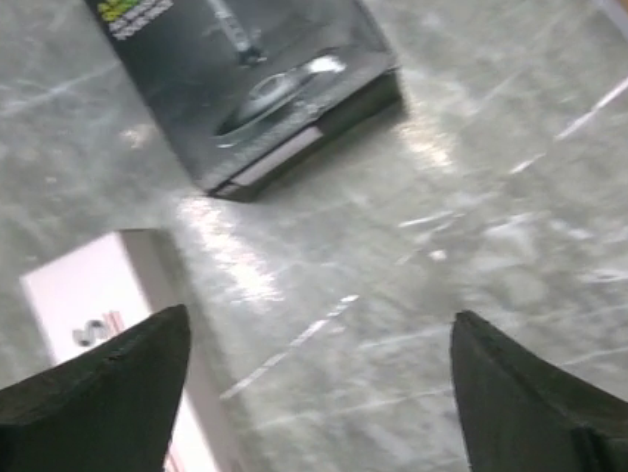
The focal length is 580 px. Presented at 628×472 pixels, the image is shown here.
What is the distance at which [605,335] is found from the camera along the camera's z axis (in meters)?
0.262

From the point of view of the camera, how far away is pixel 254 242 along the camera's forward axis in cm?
29.6

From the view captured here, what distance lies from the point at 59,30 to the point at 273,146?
162mm

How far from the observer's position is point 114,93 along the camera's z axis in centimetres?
31.1

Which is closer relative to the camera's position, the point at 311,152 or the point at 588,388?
the point at 588,388

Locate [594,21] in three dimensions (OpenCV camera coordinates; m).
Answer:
(0.129, -0.099, 0.262)

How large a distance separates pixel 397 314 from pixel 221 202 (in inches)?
4.14

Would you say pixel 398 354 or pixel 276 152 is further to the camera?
pixel 398 354

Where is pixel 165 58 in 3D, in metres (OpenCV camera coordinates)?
(-0.062, -0.074, 0.246)

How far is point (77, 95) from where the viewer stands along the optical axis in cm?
31.5

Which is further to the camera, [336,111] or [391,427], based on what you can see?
[391,427]

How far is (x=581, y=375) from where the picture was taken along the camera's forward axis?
26.4 cm

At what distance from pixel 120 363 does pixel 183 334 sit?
0.042 m

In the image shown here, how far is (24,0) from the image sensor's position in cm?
32.1

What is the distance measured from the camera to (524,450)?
0.088 m

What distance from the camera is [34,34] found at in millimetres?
320

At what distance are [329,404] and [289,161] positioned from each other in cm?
12.2

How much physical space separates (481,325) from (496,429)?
28mm

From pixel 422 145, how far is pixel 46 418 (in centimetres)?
22.8

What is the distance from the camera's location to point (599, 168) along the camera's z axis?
26.2 centimetres

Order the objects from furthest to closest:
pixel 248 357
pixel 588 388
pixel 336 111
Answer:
pixel 248 357
pixel 336 111
pixel 588 388

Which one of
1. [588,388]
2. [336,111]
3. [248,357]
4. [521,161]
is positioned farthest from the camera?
[248,357]

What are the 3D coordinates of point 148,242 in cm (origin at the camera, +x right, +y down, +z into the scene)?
(-8.4, 0.4, 29.8)
